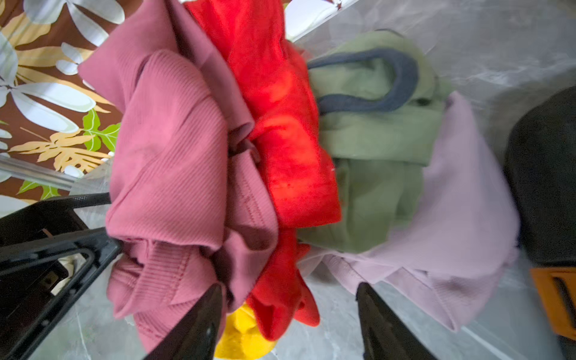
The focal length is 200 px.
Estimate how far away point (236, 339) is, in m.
0.224
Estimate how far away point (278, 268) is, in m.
0.119
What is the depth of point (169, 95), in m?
0.112
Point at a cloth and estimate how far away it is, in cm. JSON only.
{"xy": [190, 216], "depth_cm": 10.3}
